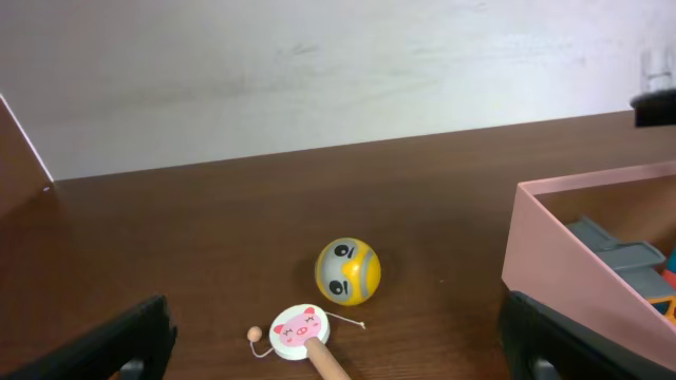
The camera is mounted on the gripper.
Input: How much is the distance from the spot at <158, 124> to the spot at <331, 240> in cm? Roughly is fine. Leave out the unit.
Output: 42
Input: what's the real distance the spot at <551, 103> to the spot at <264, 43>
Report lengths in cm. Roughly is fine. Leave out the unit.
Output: 51
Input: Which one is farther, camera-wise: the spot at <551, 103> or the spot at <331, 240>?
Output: spot at <551, 103>
